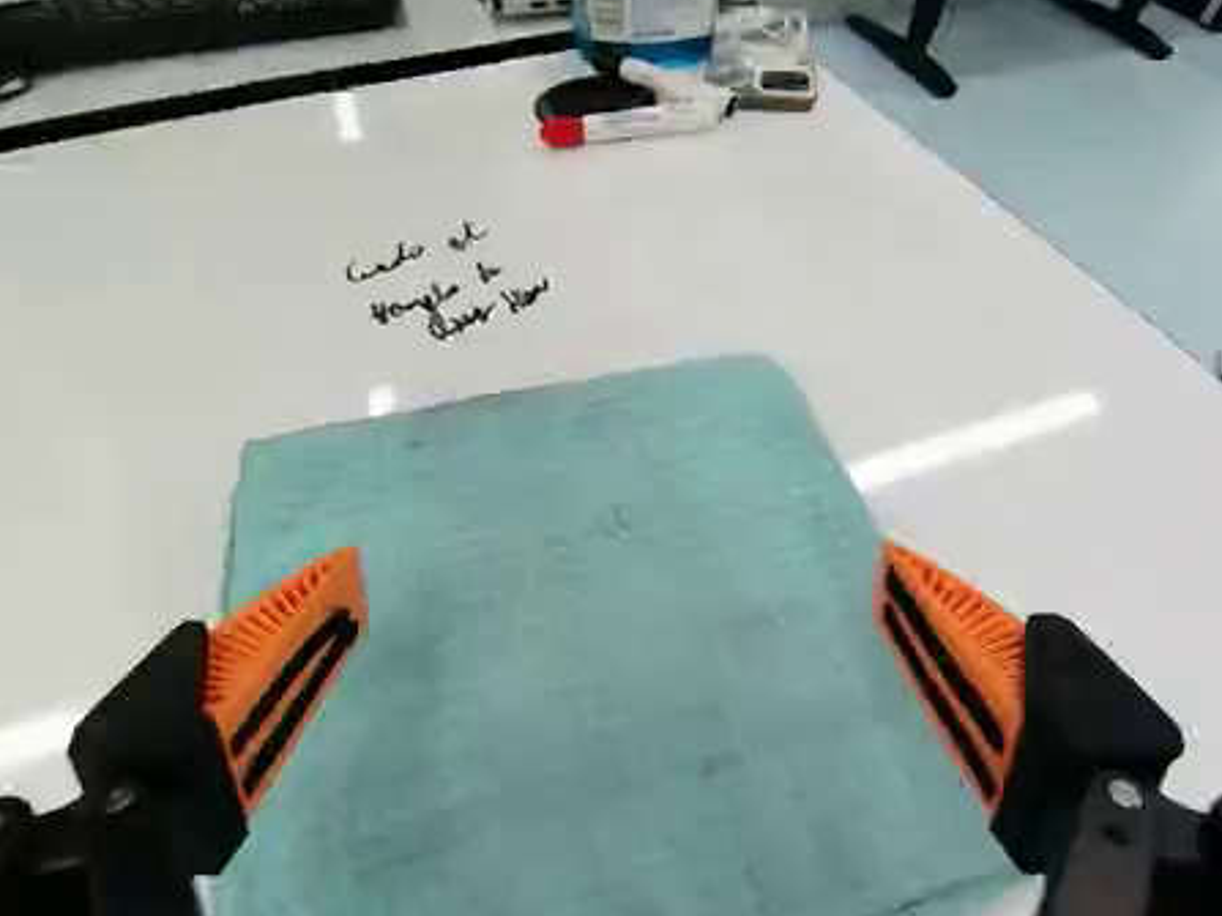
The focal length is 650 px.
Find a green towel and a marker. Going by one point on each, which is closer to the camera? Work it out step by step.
Green towel: at (621, 788), depth ~ 20.0 cm
Marker: at (671, 118), depth ~ 44.2 cm
Depths: 20.0 < 44.2
Answer: green towel
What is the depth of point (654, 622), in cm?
23.4
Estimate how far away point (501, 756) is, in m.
0.21
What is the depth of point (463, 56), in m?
0.53
